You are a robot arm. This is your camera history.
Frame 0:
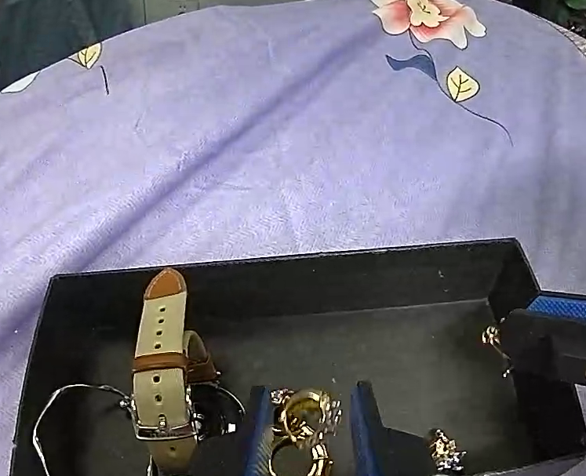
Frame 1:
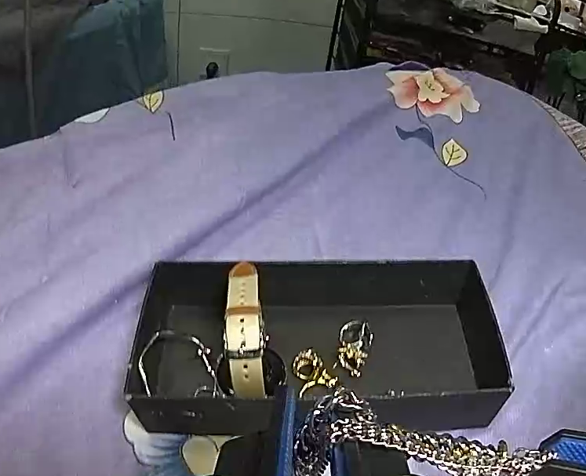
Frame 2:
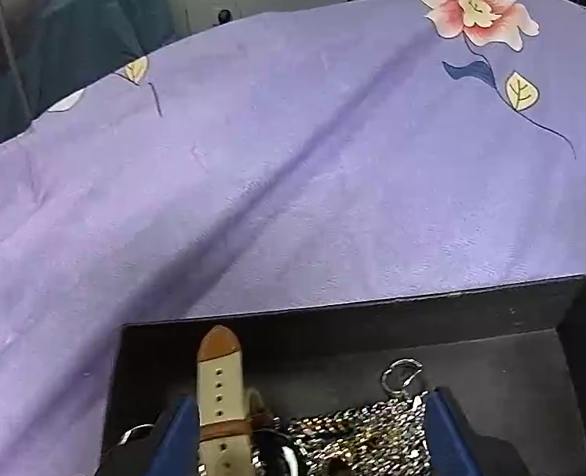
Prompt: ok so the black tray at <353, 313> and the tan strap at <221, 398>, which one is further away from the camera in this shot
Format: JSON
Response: {"answer": "black tray"}

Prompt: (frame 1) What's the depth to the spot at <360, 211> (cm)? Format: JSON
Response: {"answer_cm": 38.6}

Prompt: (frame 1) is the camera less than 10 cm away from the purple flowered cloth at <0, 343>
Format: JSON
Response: {"answer": false}

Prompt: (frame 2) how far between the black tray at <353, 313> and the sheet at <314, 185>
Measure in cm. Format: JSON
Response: {"answer_cm": 11.7}

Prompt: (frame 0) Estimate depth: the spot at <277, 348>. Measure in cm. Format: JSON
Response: {"answer_cm": 20.4}

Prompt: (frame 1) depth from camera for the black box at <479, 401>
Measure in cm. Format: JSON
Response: {"answer_cm": 22.1}

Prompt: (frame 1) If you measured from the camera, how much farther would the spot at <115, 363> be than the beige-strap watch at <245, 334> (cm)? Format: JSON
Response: {"answer_cm": 4.6}

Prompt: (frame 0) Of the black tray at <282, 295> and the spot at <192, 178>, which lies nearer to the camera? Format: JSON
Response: {"answer": "black tray at <282, 295>"}

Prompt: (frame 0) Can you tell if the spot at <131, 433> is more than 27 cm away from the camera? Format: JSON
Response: {"answer": false}

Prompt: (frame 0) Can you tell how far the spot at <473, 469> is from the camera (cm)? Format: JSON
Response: {"answer_cm": 16.2}

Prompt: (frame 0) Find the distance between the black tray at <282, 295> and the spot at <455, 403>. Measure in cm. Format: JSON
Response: {"answer_cm": 8.6}

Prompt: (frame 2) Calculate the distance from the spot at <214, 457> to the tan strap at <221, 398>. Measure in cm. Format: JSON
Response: {"answer_cm": 2.1}

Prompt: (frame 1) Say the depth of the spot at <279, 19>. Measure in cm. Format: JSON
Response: {"answer_cm": 131.1}

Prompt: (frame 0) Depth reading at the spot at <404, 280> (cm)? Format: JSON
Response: {"answer_cm": 20.0}

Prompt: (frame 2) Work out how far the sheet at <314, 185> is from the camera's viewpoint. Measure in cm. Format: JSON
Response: {"answer_cm": 28.4}

